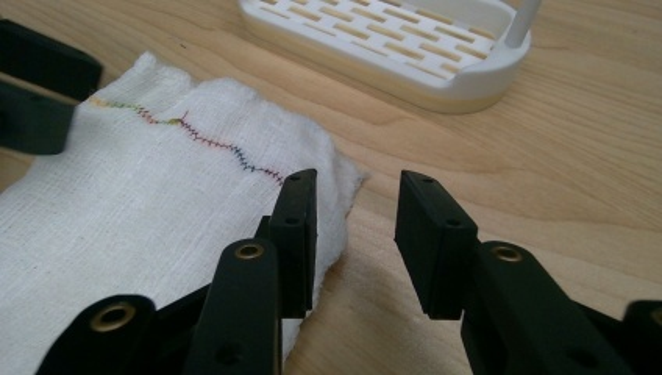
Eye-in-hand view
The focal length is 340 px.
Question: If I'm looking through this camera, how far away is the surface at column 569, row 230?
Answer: 5.2 inches

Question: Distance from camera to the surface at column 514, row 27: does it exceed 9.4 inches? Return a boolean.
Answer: false

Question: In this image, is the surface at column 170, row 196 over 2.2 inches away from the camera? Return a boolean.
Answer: true

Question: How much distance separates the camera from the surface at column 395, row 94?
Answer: 6.8 inches

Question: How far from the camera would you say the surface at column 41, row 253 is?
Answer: 4.9 inches

